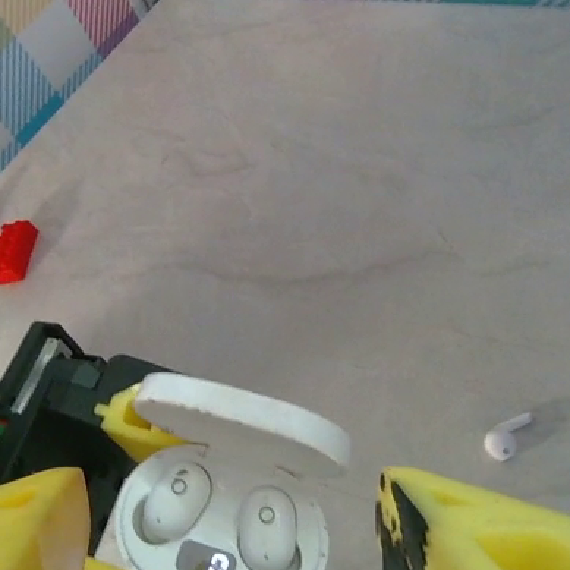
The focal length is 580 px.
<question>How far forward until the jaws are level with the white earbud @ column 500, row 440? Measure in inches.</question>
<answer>about 7.0 inches</answer>
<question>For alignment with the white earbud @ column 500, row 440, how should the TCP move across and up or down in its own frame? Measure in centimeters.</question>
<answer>15.2 centimeters to the right and 14.6 centimeters down</answer>
